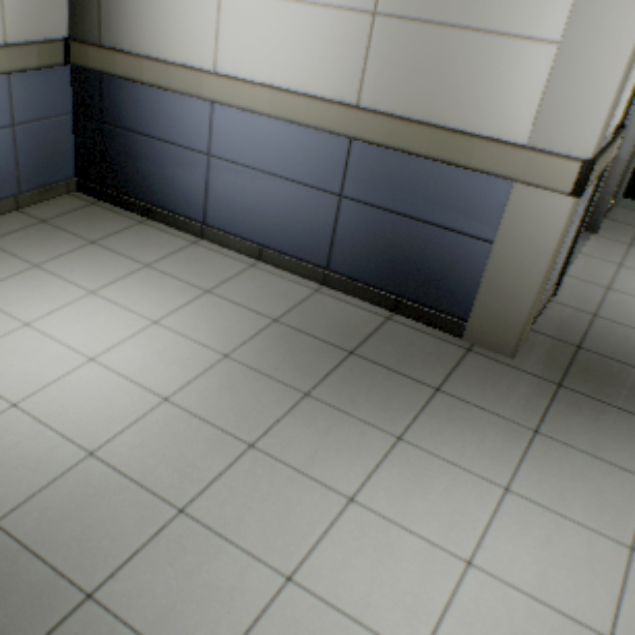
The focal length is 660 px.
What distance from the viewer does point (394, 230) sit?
4.01m

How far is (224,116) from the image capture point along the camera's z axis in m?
4.26

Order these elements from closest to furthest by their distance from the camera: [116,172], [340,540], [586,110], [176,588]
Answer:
[176,588], [340,540], [586,110], [116,172]

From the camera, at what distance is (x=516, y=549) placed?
8.87ft

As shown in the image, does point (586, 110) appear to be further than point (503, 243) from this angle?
No

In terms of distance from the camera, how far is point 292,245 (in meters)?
4.39

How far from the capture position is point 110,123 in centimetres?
474

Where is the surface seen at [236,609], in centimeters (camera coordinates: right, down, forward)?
(-29, 100, 222)

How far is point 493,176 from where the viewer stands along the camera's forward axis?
11.9 ft

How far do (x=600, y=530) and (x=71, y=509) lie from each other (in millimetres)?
2148

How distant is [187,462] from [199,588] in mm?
632

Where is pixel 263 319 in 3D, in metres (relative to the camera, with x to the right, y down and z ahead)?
(-0.34, 0.02, 3.90)

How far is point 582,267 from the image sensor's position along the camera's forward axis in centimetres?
524

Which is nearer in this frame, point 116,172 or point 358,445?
point 358,445

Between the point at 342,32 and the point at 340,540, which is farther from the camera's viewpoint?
the point at 342,32

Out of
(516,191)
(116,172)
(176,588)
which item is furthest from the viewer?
(116,172)

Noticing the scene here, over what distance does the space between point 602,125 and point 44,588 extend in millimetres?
3095

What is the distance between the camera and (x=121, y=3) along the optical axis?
4299 mm

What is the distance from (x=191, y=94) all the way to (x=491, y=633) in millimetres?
3466

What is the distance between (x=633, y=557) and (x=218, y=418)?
1.79 m

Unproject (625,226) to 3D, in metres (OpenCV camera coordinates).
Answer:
(2.57, -0.76, 6.16)

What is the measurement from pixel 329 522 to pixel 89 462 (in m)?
1.03

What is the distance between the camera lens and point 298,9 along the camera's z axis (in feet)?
12.4
